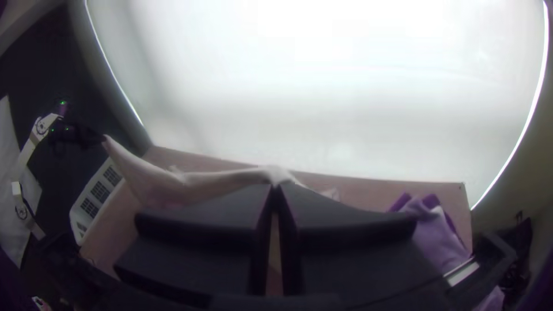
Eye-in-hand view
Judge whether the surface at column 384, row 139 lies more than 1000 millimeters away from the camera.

Nope.

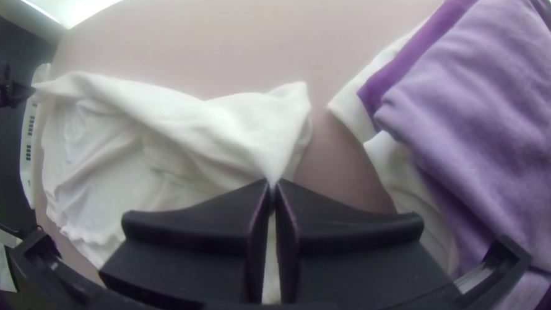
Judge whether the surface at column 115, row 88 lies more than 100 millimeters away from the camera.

Yep.

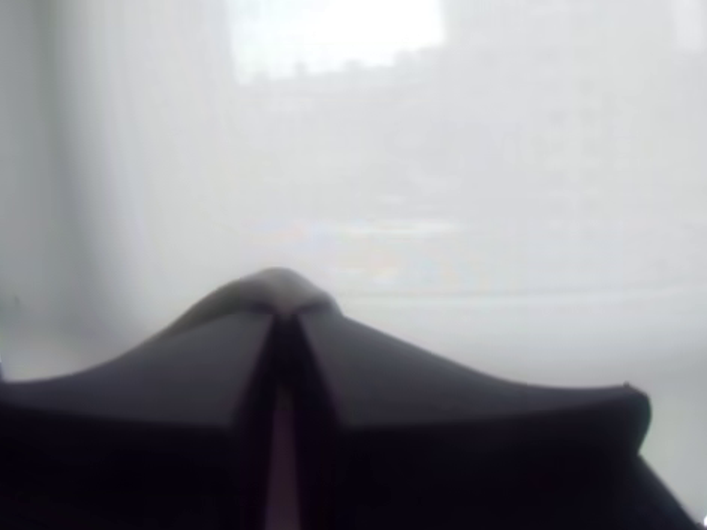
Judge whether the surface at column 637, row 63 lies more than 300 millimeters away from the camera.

Yep.

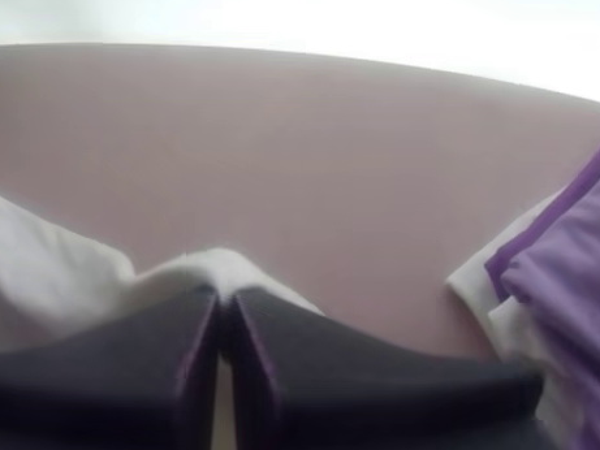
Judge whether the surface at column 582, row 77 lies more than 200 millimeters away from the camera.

Yep.

